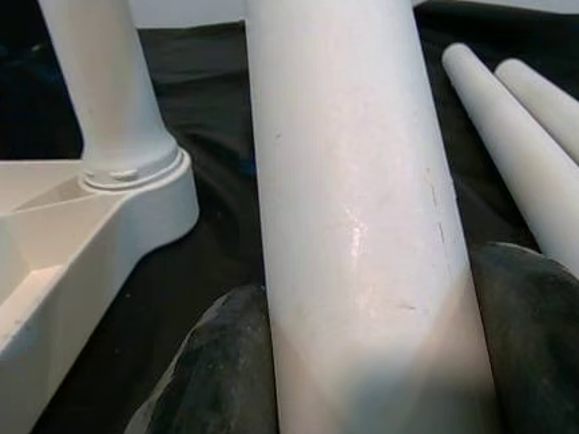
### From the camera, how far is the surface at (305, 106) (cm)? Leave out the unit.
9.7

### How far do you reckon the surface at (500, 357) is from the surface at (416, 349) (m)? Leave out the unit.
0.012

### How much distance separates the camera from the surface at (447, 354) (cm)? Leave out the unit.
7.6

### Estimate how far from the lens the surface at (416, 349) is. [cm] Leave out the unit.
7.5

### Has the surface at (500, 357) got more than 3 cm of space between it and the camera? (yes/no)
yes

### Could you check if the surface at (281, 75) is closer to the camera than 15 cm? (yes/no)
yes

